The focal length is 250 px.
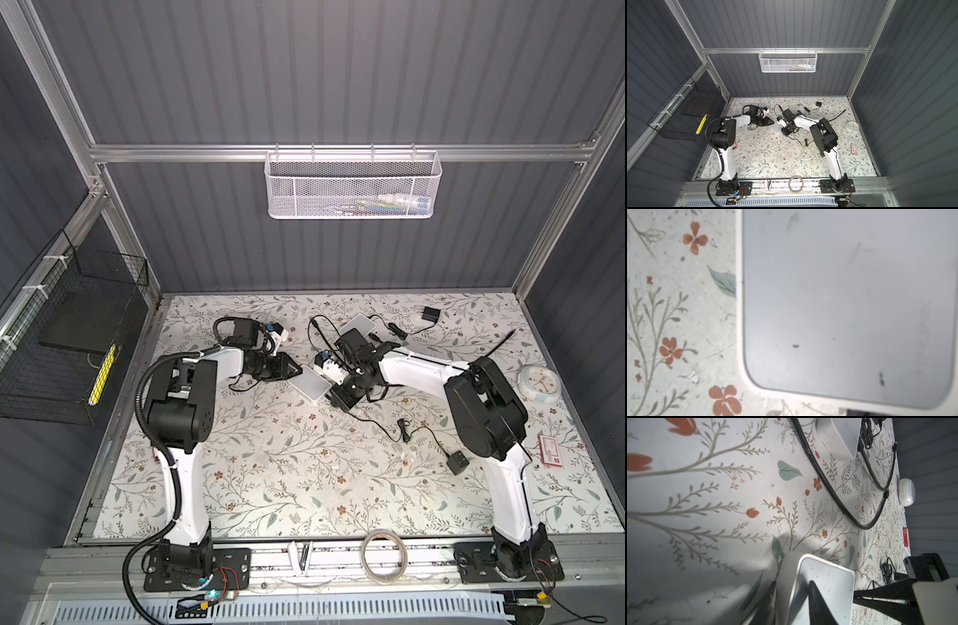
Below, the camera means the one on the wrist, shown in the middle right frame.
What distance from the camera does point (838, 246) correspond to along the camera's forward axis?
0.07m

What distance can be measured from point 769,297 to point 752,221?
0.078ft

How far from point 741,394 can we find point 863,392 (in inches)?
2.51

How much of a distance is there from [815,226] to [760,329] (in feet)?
0.11

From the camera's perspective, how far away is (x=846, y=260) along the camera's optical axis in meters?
0.07

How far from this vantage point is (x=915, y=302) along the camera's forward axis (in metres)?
0.06

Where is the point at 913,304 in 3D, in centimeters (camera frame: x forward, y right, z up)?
(6.1, 3.2, 0.2)

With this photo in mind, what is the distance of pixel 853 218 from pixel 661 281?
0.10 metres

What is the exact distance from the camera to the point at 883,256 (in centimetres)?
6.7

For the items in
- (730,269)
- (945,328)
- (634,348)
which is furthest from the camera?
(634,348)

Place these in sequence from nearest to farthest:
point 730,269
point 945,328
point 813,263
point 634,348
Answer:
point 945,328 → point 813,263 → point 730,269 → point 634,348

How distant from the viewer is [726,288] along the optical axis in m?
0.12

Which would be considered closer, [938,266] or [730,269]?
[938,266]

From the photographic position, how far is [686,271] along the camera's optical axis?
0.13 metres

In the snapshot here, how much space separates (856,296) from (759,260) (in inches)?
1.34

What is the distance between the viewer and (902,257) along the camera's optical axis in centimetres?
6.4

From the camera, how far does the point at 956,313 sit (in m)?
0.06

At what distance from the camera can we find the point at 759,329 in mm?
86

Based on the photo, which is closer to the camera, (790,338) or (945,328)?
(945,328)

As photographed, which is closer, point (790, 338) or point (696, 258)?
point (790, 338)

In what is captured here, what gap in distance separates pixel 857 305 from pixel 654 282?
0.10 metres

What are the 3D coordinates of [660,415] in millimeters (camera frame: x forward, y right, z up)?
(137, -62, -48)

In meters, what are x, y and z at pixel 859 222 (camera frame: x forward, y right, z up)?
(0.071, 0.020, 0.024)
